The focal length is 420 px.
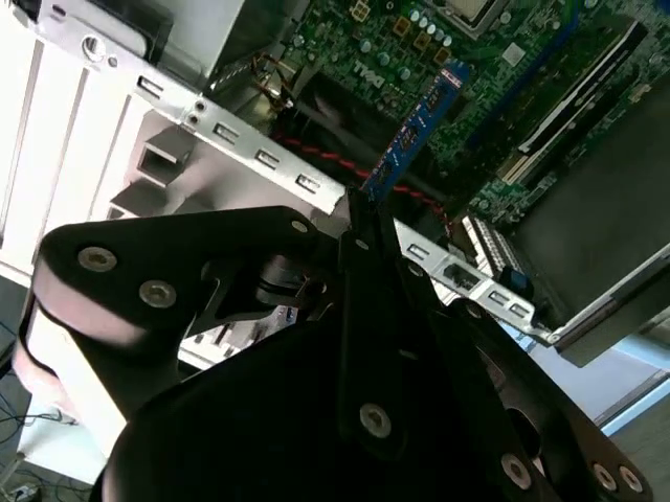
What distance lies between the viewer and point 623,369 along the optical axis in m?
0.457

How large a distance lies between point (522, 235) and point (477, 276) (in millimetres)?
167

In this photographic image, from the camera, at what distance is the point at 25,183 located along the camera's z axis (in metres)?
0.405

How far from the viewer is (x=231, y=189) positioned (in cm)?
38.5

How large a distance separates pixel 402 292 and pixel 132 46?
156 millimetres

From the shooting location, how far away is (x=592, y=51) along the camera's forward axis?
0.244m

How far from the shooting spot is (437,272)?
219 mm

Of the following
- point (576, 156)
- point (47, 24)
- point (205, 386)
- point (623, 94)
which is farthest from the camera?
point (576, 156)

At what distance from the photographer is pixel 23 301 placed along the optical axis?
1655 millimetres

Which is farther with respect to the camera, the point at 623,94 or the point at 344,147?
the point at 623,94

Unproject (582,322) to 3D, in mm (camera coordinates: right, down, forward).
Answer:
(142, 43, 235)

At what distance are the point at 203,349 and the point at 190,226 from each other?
44.8 centimetres

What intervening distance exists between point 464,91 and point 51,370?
0.320 metres

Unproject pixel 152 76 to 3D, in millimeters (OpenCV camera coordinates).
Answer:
(-80, -75, 181)

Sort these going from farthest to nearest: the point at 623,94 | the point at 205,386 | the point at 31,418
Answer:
the point at 31,418 > the point at 623,94 > the point at 205,386

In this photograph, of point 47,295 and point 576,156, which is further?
point 576,156

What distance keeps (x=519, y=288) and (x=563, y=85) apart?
12.9 cm

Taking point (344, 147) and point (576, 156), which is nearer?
point (344, 147)

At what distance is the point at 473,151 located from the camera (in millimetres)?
322

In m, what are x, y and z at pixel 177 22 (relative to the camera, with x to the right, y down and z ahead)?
(-0.069, -0.099, 0.180)

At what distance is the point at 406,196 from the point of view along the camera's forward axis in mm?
215

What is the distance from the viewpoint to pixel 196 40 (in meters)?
0.184

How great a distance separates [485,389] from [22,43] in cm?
42.9
